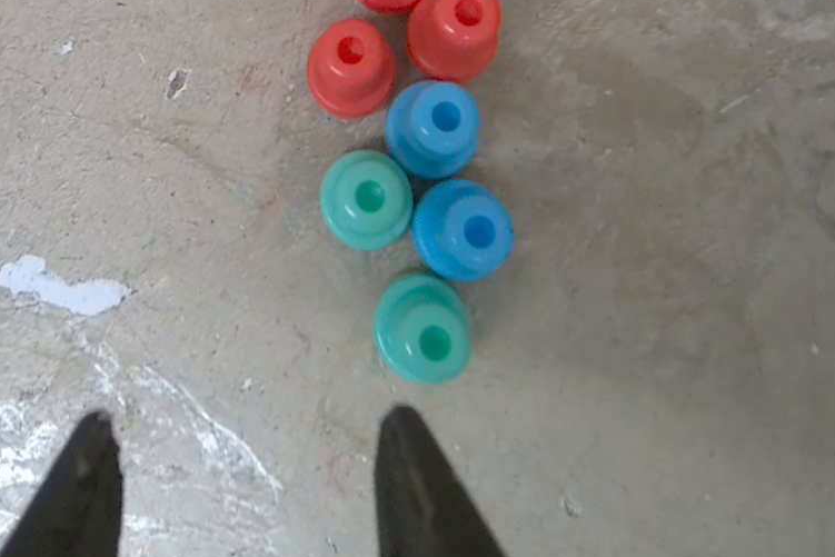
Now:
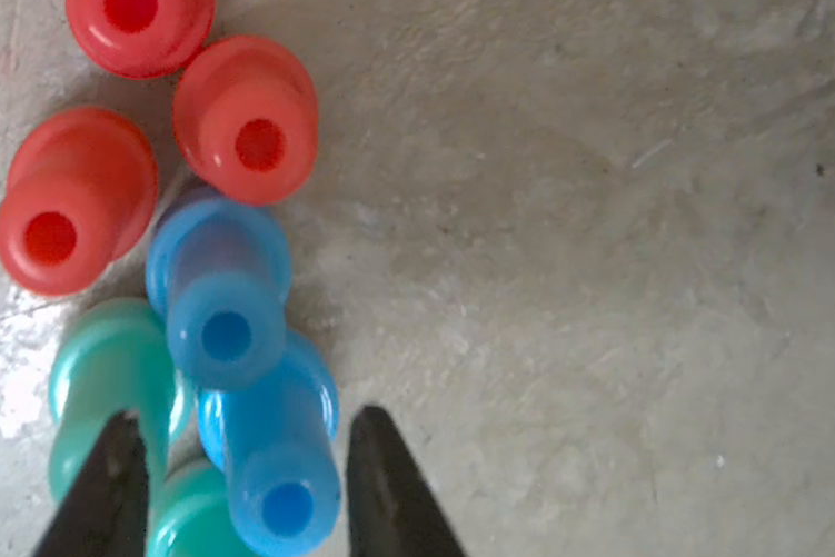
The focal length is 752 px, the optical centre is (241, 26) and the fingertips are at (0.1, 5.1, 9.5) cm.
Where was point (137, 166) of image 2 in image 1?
[388, 49]
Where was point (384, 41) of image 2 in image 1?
[539, 13]
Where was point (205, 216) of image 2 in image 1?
[426, 88]
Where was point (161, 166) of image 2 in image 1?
[397, 70]
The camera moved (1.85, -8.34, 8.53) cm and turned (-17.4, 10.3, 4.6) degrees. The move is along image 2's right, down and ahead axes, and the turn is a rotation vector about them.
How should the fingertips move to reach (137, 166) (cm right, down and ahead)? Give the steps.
In image 1: (388, 49)
Lens distortion: small
With the camera's turn undone = (388, 49) rotated by (17.4, -10.3, -4.6) degrees = (245, -190)
Parallax in y = -190 - 166 = -356 px
Pixels from centre = -190 - 26 = -216 px
Depth = (focal length * move down - pixels from centre * move ahead) / parallax = (752 * (-8.34) - (-216) * 8.53) / (-356) = (-6271.68 - (-1842.48)) / (-356) = -4429.2 / (-356) = 12.4 cm
Right of the camera ~ -1.7 cm
Down from the camera ~ 2.1 cm
Offset = (right, down, depth) - fingertips = (-1.7, 2.1, 12.4) - (0.1, 5.1, 9.5) = (-1.8, -3.0, 2.9) cm
Between the fingers? no
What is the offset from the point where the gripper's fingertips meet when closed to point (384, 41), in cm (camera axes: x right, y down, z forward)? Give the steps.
In image 1: (539, 13)
Lens distortion: small
With the camera's turn undone = (539, 13) rotated by (17.4, -10.3, -4.6) degrees = (392, -236)
Parallax in y = -236 - 41 = -277 px
Pixels from centre = -236 - 26 = -262 px
Depth = (focal length * move down - pixels from centre * move ahead) / parallax = (752 * (-8.34) - (-262) * 8.53) / (-277) = (-6271.68 - (-2234.86)) / (-277) = -4036.82 / (-277) = 14.6 cm
Right of the camera = (x - centre x) * depth / focal length = (384 - 241) * 14.6 / 752 = 2.8 cm
Down from the camera = (y - centre y) * depth / focal length = (41 - 26) * 14.6 / 752 = 0.3 cm
Offset = (right, down, depth) - fingertips = (2.8, 0.3, 14.6) - (0.1, 5.1, 9.5) = (2.7, -4.8, 5.1) cm
Between the fingers? no
